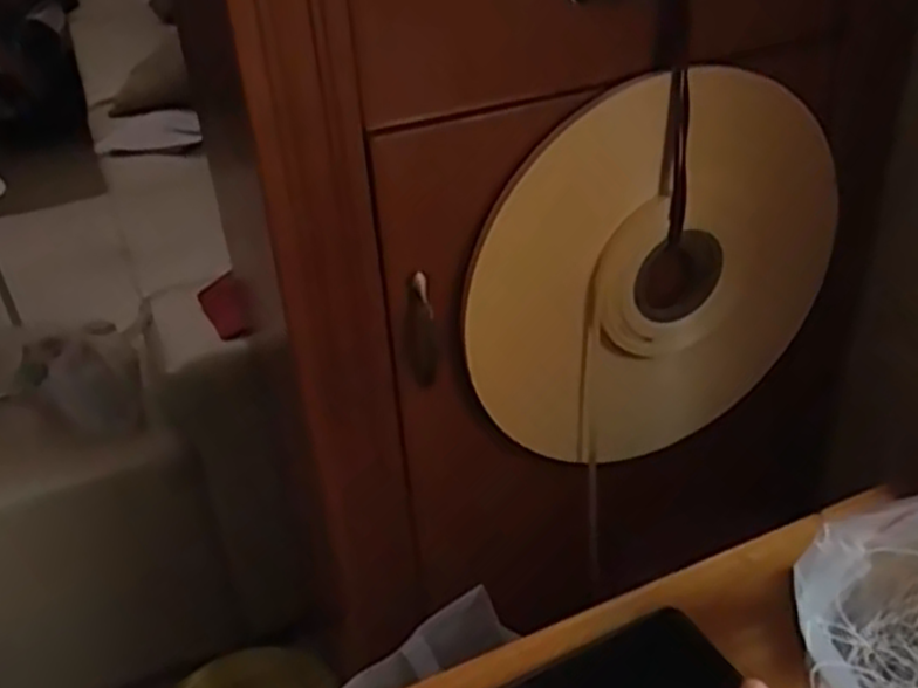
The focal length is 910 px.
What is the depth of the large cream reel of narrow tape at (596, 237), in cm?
80.8
